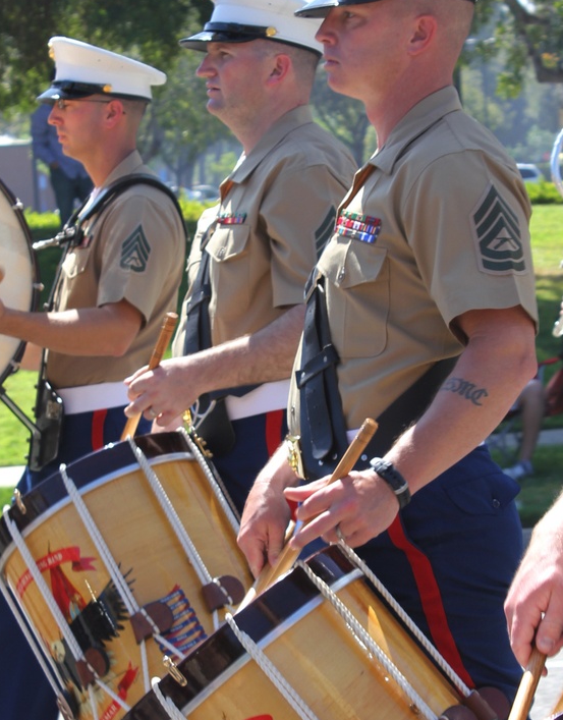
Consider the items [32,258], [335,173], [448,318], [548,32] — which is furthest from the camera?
[548,32]

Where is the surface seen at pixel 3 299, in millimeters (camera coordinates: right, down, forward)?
(-799, -172, 4656)

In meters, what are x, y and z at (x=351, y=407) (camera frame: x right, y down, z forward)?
(0.13, 0.09, 2.96)

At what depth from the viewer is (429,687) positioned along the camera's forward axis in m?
2.37

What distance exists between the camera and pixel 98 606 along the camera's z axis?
3.16 m

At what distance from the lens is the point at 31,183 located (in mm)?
63408

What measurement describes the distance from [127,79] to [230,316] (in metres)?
1.21

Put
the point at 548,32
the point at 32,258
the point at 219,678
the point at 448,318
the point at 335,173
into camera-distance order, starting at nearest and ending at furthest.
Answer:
the point at 219,678 → the point at 448,318 → the point at 335,173 → the point at 32,258 → the point at 548,32

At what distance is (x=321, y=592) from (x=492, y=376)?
0.61m

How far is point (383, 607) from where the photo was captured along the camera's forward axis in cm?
245

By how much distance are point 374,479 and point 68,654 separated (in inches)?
36.1

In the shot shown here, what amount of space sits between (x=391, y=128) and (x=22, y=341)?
1805 millimetres

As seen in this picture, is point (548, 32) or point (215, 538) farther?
point (548, 32)

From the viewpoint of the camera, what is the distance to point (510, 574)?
2988mm

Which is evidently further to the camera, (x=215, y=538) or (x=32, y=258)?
(x=32, y=258)

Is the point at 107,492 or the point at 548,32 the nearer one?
the point at 107,492

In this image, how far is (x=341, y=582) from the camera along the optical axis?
2.39 metres

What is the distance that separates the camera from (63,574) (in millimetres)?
3227

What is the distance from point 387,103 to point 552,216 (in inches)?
841

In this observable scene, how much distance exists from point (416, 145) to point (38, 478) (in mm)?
1882

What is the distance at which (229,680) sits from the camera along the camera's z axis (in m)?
2.32

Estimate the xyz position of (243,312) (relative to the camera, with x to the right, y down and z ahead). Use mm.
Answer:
(-90, -113, 3858)

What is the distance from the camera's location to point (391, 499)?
2618mm
